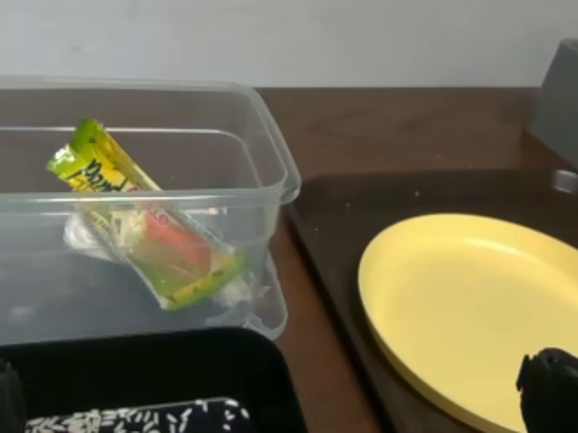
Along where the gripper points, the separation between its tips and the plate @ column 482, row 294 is 22.9 cm.
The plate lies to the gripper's right.
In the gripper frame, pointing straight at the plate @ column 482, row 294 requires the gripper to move down.
